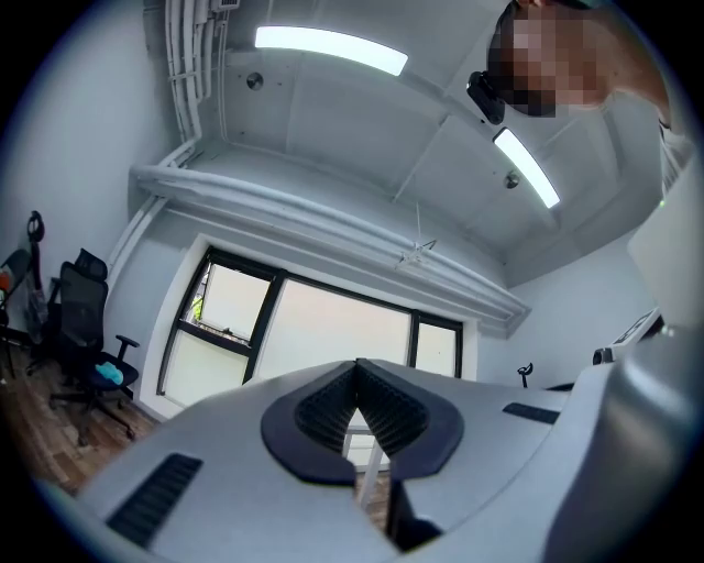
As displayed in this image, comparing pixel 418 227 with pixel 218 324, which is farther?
pixel 418 227

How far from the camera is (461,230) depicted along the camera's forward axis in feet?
7.93

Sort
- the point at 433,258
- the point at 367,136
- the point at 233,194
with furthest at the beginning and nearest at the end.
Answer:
the point at 367,136, the point at 433,258, the point at 233,194

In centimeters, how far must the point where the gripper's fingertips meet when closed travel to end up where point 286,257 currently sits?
154.5

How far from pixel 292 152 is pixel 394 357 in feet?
9.61

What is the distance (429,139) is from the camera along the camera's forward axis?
143.8 cm

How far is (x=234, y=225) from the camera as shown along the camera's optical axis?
1420mm

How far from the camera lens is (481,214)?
6.920 ft

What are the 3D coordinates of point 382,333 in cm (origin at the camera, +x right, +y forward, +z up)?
(33.8, 187.8, -61.9)

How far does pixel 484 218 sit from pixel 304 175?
2707mm

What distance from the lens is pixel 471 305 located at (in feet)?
6.80

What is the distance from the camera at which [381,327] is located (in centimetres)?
190.2

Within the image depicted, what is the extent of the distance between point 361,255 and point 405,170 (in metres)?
1.33

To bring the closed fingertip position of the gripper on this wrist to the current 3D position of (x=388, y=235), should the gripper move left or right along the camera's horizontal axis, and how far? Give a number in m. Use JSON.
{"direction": "right", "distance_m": 0.271}

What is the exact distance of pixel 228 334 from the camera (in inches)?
57.37

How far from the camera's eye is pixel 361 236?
4.433ft

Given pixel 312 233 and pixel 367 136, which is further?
pixel 367 136

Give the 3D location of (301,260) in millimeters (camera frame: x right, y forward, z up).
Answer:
(-489, 1534, 199)

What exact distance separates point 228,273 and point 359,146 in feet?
7.01

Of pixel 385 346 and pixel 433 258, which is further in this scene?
pixel 385 346

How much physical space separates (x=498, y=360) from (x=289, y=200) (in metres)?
3.38

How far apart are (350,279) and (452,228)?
1973 mm

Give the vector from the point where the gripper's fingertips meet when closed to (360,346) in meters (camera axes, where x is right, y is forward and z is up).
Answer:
(0.068, 1.637, -0.671)

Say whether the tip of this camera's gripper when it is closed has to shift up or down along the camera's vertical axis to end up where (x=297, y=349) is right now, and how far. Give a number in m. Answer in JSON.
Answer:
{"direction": "down", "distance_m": 0.628}

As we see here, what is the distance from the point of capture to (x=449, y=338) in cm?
212.6

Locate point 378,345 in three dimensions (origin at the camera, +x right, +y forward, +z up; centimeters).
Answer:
(29.2, 181.3, -74.3)

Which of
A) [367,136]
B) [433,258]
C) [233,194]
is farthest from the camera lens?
[367,136]
